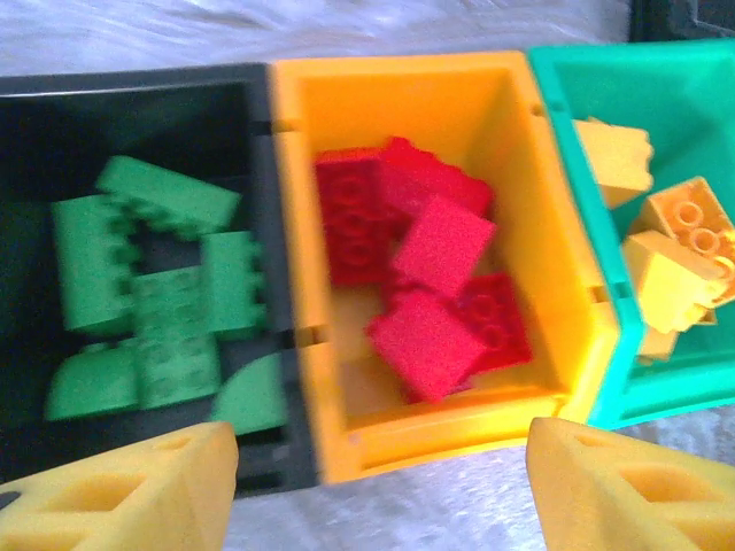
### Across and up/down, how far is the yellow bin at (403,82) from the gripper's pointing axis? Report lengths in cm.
1.1 centimetres right, 6.3 centimetres up

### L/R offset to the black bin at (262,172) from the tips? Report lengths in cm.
4.7 centimetres left

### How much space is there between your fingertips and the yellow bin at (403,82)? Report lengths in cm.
roughly 17.1 centimetres

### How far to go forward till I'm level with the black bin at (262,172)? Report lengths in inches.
roughly 4.4 inches

